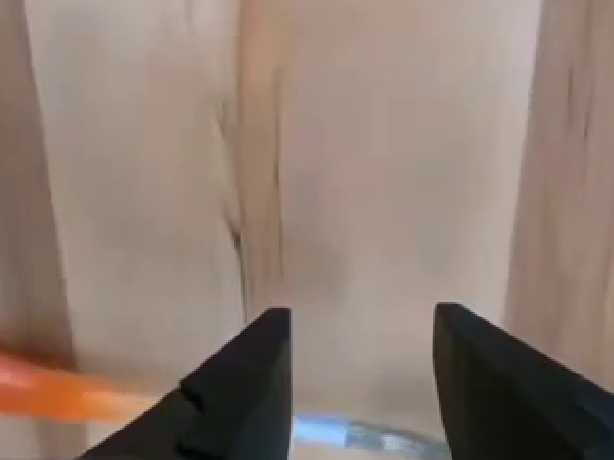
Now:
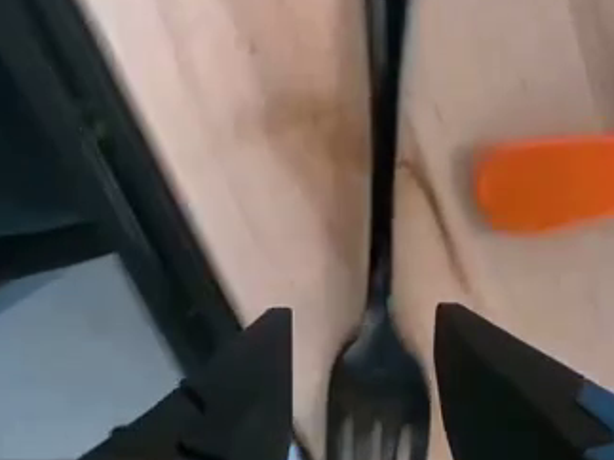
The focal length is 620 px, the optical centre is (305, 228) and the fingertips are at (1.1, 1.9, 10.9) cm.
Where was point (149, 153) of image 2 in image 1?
out of view
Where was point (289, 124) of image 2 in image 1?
out of view
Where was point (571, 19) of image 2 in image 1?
out of view
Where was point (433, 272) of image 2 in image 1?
out of view
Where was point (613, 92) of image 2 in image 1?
[19, 305]
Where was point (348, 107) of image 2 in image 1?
out of view
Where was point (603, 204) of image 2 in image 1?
out of view
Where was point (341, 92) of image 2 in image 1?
out of view
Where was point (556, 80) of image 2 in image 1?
out of view
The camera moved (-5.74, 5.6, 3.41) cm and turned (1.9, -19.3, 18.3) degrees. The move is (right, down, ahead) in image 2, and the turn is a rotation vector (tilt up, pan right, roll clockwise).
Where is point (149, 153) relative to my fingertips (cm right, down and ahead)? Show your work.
Match in image 1: out of view, so can't triangulate
Depth by eye ≈ 12.9 cm
Right of the camera = (x − centre x) × depth ÷ focal length = (149 − 305) × 12.9 ÷ 620 = -3.2 cm
Down from the camera = (y − centre y) × depth ÷ focal length = (153 − 228) × 12.9 ÷ 620 = -1.6 cm
From the fingertips = (right, down, depth) − fingertips = (-3.2, -1.6, 12.9) − (1.1, 1.9, 10.9) = (-4.3, -3.5, 2.0) cm
Would closing now pinch that exact spot? no
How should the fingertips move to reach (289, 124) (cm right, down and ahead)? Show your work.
Match in image 1: out of view, so can't triangulate
Depth by eye ≈ 12.0 cm
Right of the camera = (x − centre x) × depth ÷ focal length = (289 − 305) × 12.0 ÷ 620 = -0.3 cm
Down from the camera = (y − centre y) × depth ÷ focal length = (124 − 228) × 12.0 ÷ 620 = -2.0 cm
From the fingertips = (right, down, depth) − fingertips = (-0.3, -2.0, 12.0) − (1.1, 1.9, 10.9) = (-1.4, -3.9, 1.1) cm
Would closing now pinch that exact spot? no
